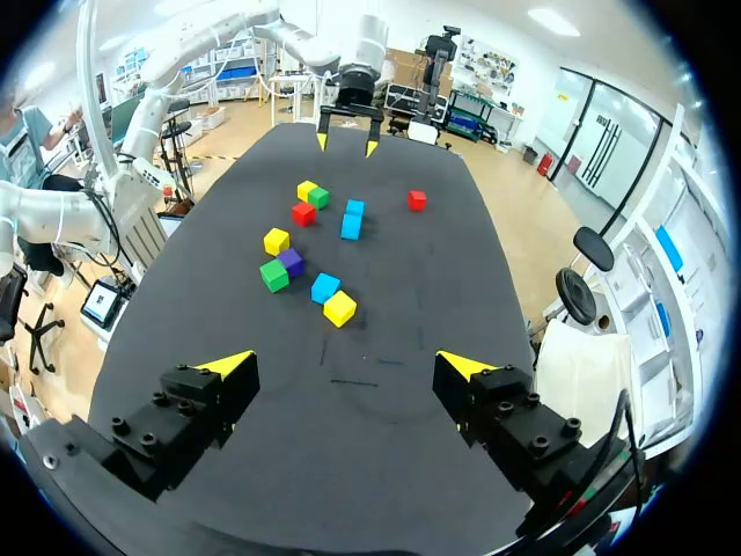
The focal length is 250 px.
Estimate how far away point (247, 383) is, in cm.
9.2
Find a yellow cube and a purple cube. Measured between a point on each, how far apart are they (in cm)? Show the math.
Yellow cube: at (340, 307), depth ≈ 30.7 cm
Purple cube: at (290, 257), depth ≈ 34.4 cm
Offset across the image ≈ 10.0 cm
Depth offset = 34.4 − 30.7 = 3.7 cm
Distance = √(offset across the image² + depth offset²) = √(10.0² + 3.7²) = 10.7 cm
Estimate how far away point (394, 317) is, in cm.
34.3
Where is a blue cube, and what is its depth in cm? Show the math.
Position in the image: (325, 286)
Edge pixels: (317, 302), (331, 277)
Apparent size = √((331 − 317)² + (302 − 277)²) = 29 px
True size ≈ 4.0 cm
Distance from the camera = focal length × true size ÷ apparent size = 250 × 4.0 ÷ 29 = 34.5 cm
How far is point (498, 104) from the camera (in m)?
3.07
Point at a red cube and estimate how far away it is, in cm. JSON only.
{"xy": [305, 213], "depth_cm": 41.0}
